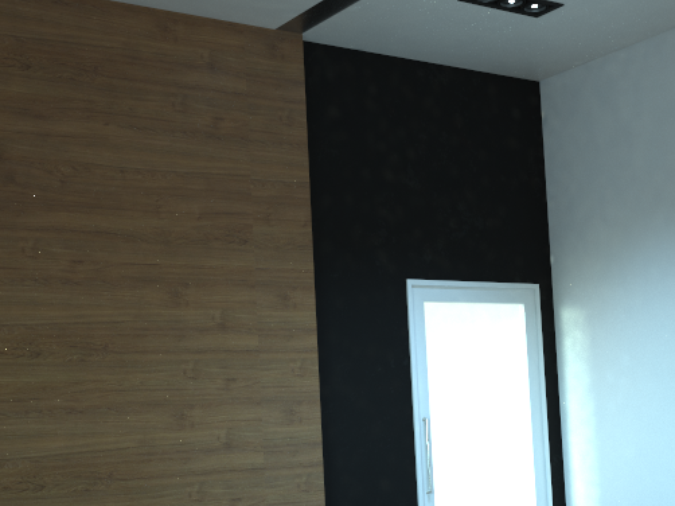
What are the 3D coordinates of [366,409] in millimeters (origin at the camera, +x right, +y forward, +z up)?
(189, 7770, -1027)

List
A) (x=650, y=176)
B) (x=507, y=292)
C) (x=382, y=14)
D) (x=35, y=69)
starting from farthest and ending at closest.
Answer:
(x=507, y=292) > (x=650, y=176) > (x=382, y=14) > (x=35, y=69)

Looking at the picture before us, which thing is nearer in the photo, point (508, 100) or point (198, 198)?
point (198, 198)

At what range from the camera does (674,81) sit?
7.90 metres

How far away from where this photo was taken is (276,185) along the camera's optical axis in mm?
7549

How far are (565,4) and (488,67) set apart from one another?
130cm

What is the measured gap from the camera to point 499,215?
8.63 metres

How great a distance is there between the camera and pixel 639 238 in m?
8.10

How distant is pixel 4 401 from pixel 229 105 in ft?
7.41

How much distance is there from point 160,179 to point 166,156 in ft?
0.48

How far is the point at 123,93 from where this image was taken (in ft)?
23.3

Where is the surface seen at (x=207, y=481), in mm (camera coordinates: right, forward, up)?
(-759, 6989, -1337)

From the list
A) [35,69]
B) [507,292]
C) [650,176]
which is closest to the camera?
[35,69]

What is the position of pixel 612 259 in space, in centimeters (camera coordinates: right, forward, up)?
(194, 830, -4)

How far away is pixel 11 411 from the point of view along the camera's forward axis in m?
6.46

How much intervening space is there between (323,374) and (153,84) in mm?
2064

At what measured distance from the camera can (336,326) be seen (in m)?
7.75

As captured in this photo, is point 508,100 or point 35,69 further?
point 508,100

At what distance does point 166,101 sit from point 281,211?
97 centimetres

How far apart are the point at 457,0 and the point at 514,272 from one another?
7.25 ft

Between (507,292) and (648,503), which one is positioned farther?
(507,292)

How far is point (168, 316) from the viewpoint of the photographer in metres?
7.02

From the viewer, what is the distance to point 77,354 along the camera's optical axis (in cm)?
670
